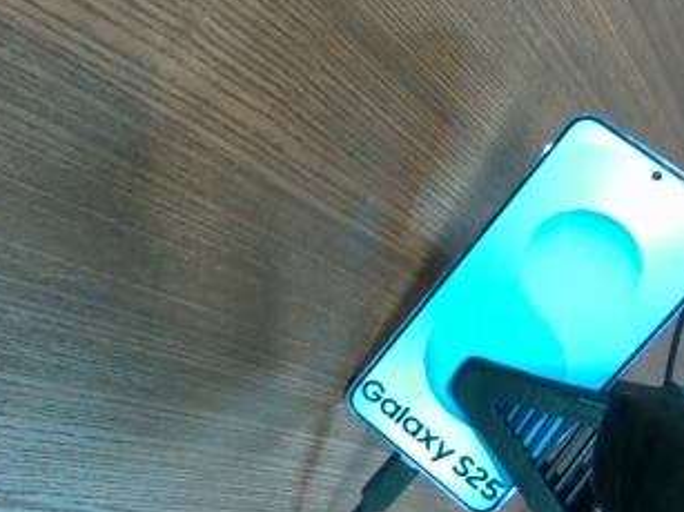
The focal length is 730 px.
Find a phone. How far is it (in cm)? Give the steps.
Position in the image: (609, 237)
Endpoints: (406, 460), (672, 165)
Span in the image = √((672 - 406)² + (460 - 165)²) = 397 px
Real span ≈ 14.6 cm
Distance from the camera = focal length · real span / span in the image = 730 · 14.6 / 397 = 26.8 cm
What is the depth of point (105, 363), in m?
0.213
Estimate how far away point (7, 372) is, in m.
0.194
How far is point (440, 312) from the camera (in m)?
0.271
